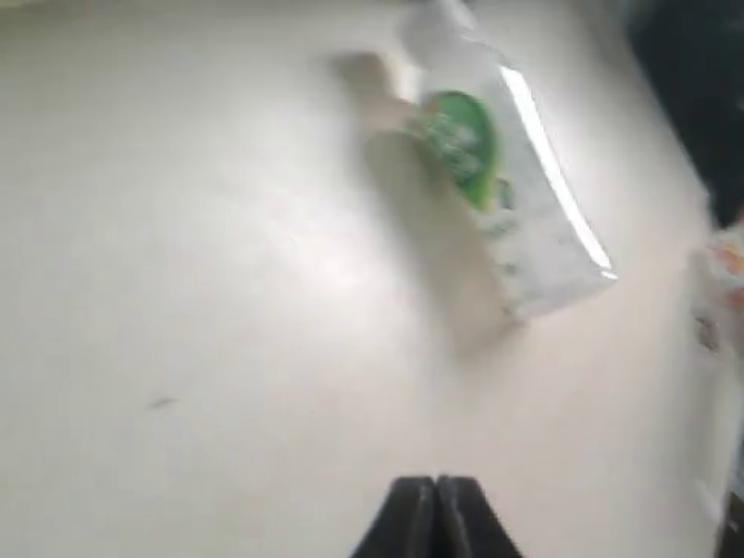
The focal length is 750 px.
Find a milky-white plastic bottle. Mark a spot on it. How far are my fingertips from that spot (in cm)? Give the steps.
Where the fingertips would meet: pixel (443, 533), depth ≈ 12.0 cm
Milky-white plastic bottle: pixel (482, 129), depth ≈ 40.1 cm
Forward = object depth - fingertip depth = 40.1 - 12.0 = 28.1 cm
Right of the fingertips ≈ 2.5 cm
Down from the fingertips ≈ -14.0 cm
Straight-line distance = sqrt(forward^2 + right^2 + down^2) = sqrt(28.1^2 + 2.5^2 + (-14.0)^2) = 31.5 cm
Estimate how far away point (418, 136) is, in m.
0.440
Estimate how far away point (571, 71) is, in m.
0.664
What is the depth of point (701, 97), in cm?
83.2
